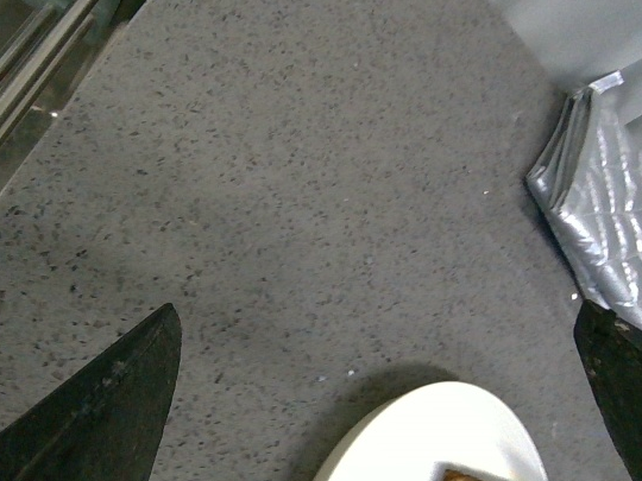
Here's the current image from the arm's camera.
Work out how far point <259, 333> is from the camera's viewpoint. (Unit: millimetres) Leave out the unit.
199

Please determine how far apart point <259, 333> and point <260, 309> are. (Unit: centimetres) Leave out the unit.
1.0

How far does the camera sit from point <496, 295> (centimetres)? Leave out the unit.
30.3

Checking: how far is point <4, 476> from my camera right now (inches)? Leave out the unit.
2.4

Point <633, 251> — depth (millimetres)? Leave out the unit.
359

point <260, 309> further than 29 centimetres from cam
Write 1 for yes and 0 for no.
0

